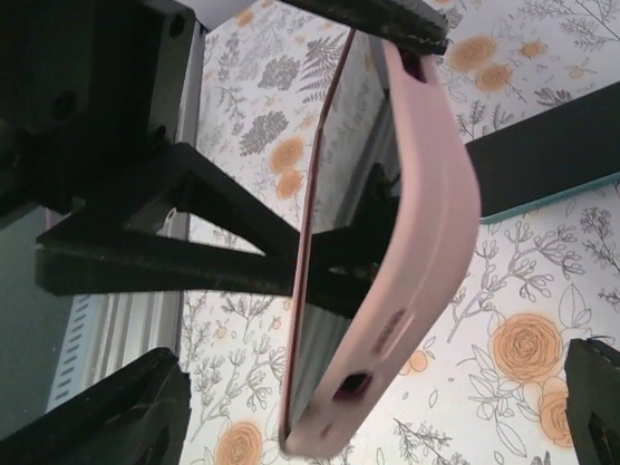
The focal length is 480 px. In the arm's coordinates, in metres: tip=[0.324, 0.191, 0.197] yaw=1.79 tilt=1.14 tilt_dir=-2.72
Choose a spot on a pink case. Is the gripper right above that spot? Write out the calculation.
Pink case: at (428, 231)
Going straight down, the gripper lands: below the image
Offset right in the image ≈ 0.024 m
Offset up in the image ≈ 0.004 m
Image right, in the arm's axes = (cos(yaw), sin(yaw)) = (cos(1.79), sin(1.79)) = (-0.217, 0.976)
Image up, in the arm's axes = (-sin(yaw), cos(yaw)) = (-0.976, -0.217)
Move = offset right × image right + offset up × image up = 0.024 × (-0.217, 0.976) + 0.004 × (-0.976, -0.217) = (-0.009, 0.023) m
Goal = tip + move = (0.324, 0.191) + (-0.009, 0.023) = (0.315, 0.214) m
Length of the move = √((-0.009)² + 0.023²) = 0.025 m
Lined up (within 0.02 m)? 0.025 ≥ 0.02, so no
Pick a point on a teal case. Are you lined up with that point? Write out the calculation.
Teal case: at (588, 142)
Going straight down, the gripper lands: below the image
Offset right in the image ≈ 0.071 m
Offset up in the image ≈ 0.189 m
Image right, in the arm's axes = (cos(yaw), sin(yaw)) = (cos(1.79), sin(1.79)) = (-0.217, 0.976)
Image up, in the arm's axes = (-sin(yaw), cos(yaw)) = (-0.976, -0.217)
Move = offset right × image right + offset up × image up = 0.071 × (-0.217, 0.976) + 0.189 × (-0.976, -0.217) = (-0.200, 0.028) m
Goal = tip + move = (0.324, 0.191) + (-0.200, 0.028) = (0.124, 0.219) m
Length of the move = √((-0.200)² + 0.028²) = 0.202 m
Lined up (within 0.02 m)? 0.202 ≥ 0.02, so no
